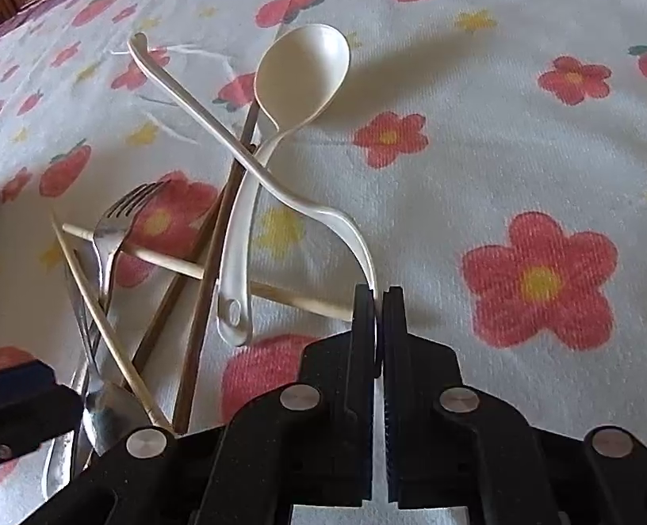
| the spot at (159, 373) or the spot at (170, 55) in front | The spot at (159, 373). |
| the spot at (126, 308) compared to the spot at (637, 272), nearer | The spot at (637, 272). |
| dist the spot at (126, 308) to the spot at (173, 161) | 0.091 metres. |
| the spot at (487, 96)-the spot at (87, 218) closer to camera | The spot at (487, 96). |
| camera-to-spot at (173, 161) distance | 0.261 metres. |
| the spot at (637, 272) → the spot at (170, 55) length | 0.344 metres. |
